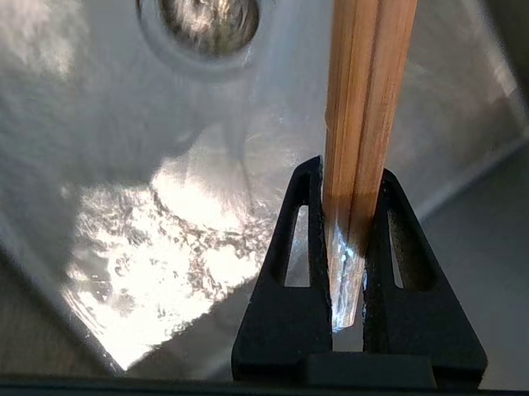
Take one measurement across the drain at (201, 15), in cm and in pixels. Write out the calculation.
Physical size ≈ 7.8 cm
Edges: (160, 15), (258, 15)
Size in pixels = 258 - 160 = 98 px
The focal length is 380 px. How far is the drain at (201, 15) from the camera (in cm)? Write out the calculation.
Depth = focal length * physical size / size in pixels = 380 * 7.8 / 98 = 30.2 cm
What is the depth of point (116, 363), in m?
0.304
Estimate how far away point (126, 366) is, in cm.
30.8
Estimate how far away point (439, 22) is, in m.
0.377
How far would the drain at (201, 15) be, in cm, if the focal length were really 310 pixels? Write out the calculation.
Depth = focal length * physical size / size in pixels = 310 * 7.8 / 98 = 24.7 cm
